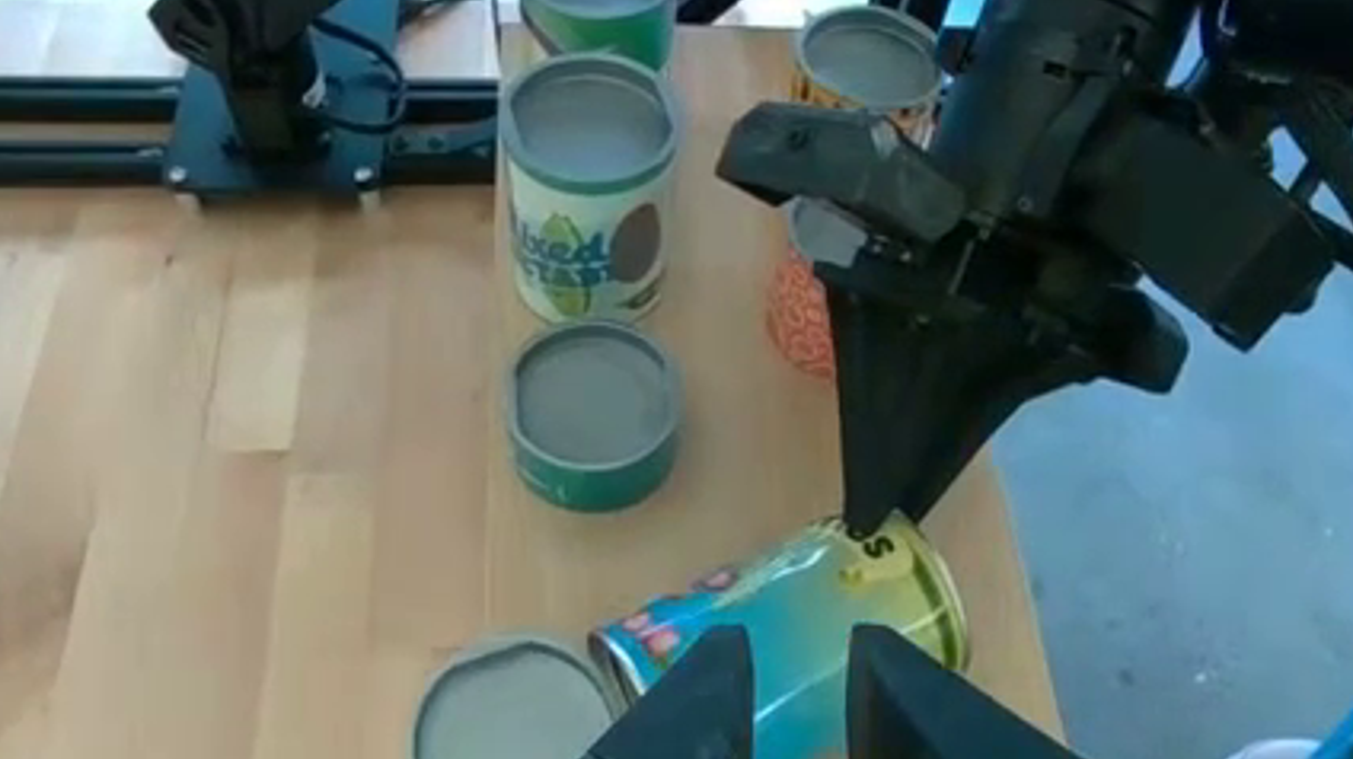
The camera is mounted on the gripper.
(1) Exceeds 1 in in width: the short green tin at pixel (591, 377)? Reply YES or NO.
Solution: YES
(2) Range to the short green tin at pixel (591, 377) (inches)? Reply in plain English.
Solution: 14.9 in or so.
